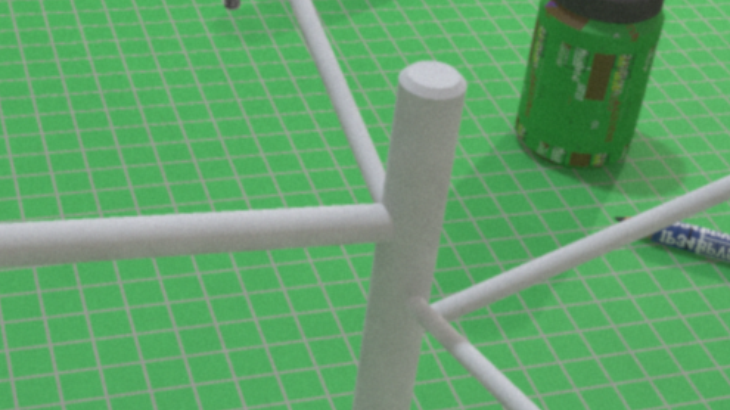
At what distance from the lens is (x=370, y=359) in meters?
0.396

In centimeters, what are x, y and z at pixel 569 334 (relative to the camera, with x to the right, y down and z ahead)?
(9.3, 5.8, 63.3)

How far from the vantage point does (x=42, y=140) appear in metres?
0.711

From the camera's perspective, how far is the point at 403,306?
381mm

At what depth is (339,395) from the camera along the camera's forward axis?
0.584 metres

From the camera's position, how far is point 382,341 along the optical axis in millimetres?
390

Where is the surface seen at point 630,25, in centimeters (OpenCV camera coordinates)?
(13.1, -8.8, 69.3)

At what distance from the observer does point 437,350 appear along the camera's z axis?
0.614m

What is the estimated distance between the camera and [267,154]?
0.723 meters

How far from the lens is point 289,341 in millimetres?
608

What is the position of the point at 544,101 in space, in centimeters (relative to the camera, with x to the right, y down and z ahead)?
(9.3, -5.4, 72.4)

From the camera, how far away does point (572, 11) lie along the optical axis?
69.3cm
